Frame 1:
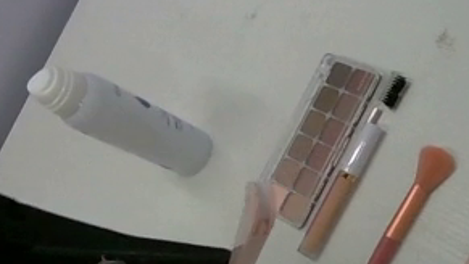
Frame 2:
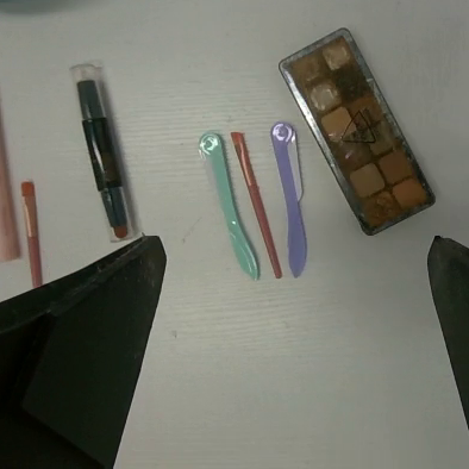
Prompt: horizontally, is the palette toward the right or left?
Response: Right.

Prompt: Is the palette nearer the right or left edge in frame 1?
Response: Right.

